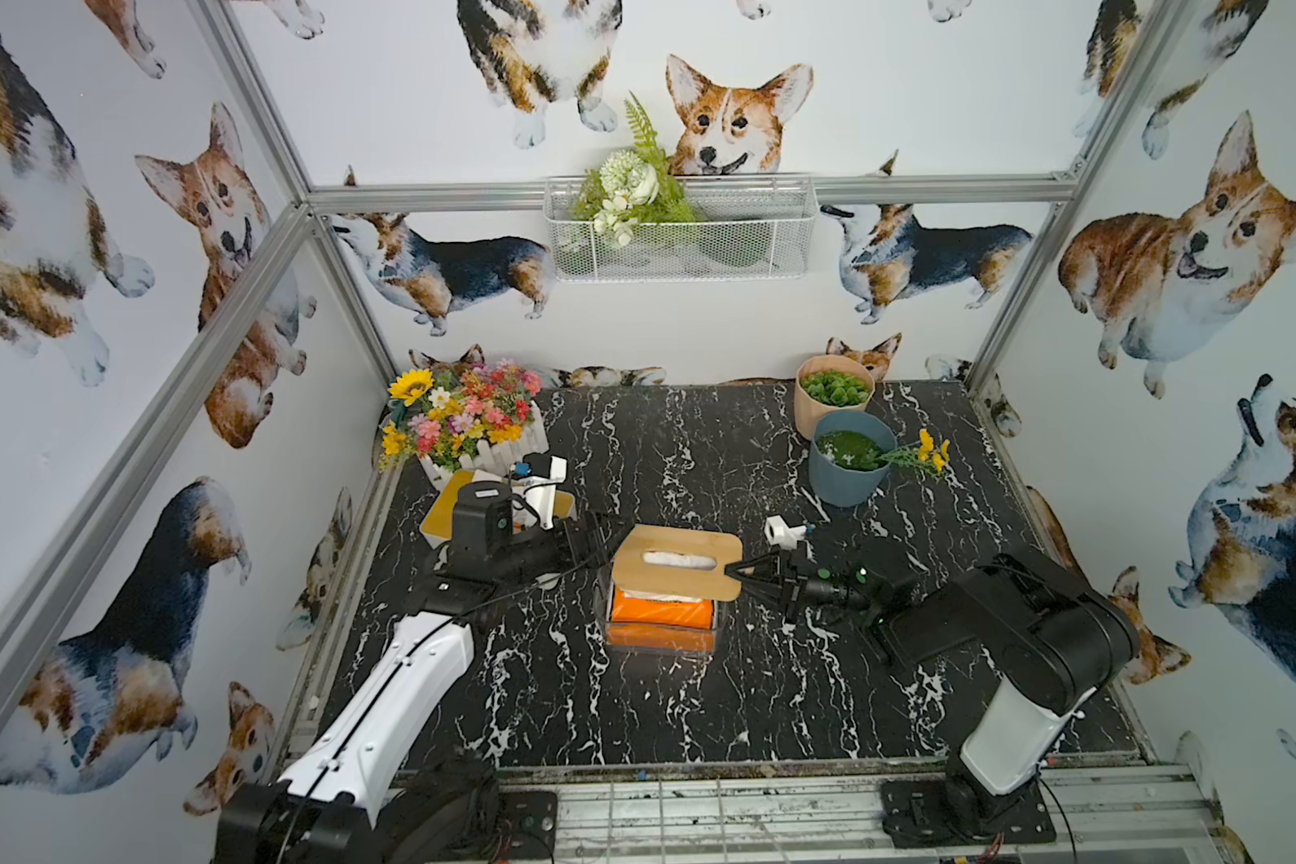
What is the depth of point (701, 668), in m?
0.879
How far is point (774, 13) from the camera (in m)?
0.786
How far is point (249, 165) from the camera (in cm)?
83.6
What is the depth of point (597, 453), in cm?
114.0
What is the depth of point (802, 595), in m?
0.766
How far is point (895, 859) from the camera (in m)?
0.735
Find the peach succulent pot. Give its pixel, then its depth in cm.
(822, 384), 106.9 cm
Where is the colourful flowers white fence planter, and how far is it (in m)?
(468, 413), 0.963 m
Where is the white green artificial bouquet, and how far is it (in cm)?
(629, 187), 80.1 cm
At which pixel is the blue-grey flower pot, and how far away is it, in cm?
(846, 463), 103.1 cm
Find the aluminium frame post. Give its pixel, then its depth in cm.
(1075, 187), 93.5 cm
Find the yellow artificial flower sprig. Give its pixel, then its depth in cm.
(921, 454), 93.3 cm
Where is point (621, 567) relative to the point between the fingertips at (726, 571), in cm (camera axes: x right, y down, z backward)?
-14.0, -0.5, 0.0
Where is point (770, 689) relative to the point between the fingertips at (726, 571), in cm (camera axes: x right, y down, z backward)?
6.7, 17.7, -4.9
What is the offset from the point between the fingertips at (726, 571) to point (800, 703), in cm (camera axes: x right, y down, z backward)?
10.7, 19.1, -3.5
